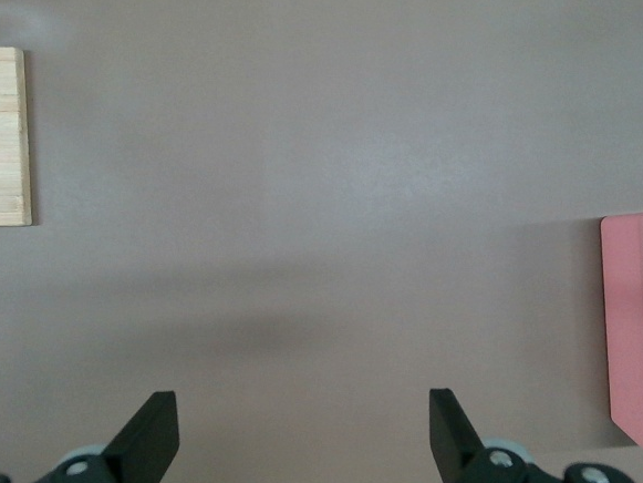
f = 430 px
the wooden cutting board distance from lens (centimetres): 58.5
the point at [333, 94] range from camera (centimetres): 59.1
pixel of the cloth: Not in view
